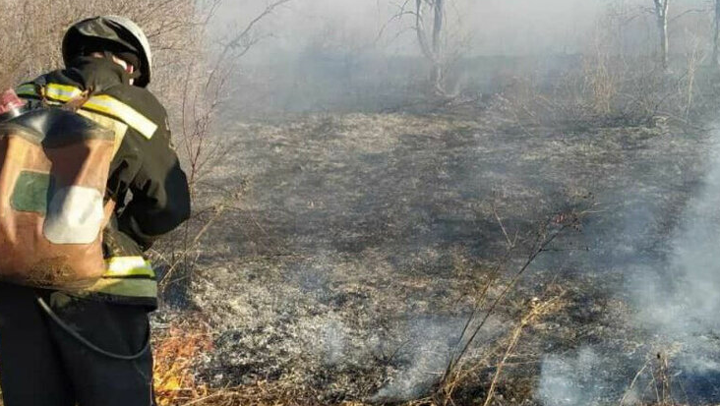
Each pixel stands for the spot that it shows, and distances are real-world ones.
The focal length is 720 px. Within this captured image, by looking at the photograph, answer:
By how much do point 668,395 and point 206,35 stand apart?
9568 mm

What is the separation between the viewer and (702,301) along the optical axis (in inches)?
184

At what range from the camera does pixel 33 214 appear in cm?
215

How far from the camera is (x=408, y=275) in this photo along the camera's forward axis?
17.9 feet

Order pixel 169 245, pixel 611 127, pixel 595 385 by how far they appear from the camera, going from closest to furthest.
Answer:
1. pixel 595 385
2. pixel 169 245
3. pixel 611 127

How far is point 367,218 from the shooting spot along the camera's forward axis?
6.86 meters

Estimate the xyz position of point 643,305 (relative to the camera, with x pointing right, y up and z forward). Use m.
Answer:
(1.88, -0.68, 4.69)

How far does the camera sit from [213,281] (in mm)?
5395

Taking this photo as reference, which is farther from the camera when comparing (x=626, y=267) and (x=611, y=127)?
(x=611, y=127)

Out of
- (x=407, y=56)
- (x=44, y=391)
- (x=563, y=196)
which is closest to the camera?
(x=44, y=391)

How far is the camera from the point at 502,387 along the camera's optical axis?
12.6 ft

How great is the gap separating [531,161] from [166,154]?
6699 mm

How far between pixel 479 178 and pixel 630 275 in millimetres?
3099

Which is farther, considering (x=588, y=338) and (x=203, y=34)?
(x=203, y=34)

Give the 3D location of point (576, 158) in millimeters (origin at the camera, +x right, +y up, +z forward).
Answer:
(2578, 522, 8554)

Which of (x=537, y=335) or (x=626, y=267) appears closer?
(x=537, y=335)

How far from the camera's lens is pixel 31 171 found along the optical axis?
2.17m

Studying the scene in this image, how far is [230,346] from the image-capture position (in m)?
4.48

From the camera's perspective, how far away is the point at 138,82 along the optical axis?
2830mm

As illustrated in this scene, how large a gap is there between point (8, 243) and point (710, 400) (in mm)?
3356

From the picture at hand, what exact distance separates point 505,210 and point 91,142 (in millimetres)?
5221

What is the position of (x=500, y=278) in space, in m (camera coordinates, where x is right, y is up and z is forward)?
(1.04, -0.56, 5.33)

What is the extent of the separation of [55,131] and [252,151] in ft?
25.7
